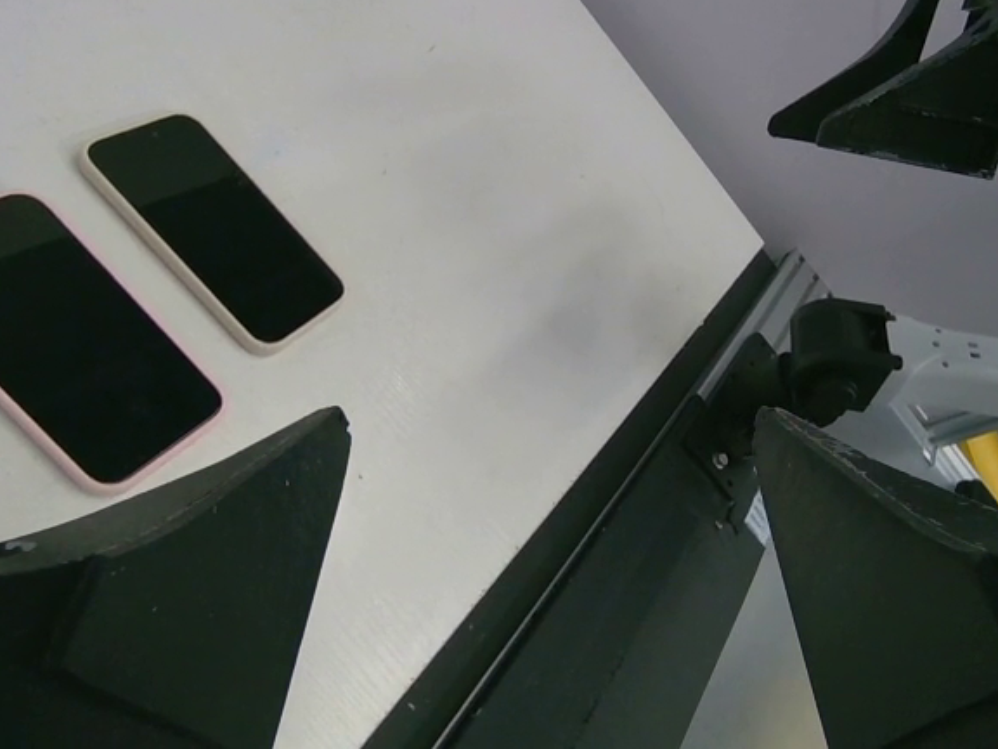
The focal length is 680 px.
the pink rubbery phone case near 26,423 distance from fingertips: 27.5 cm
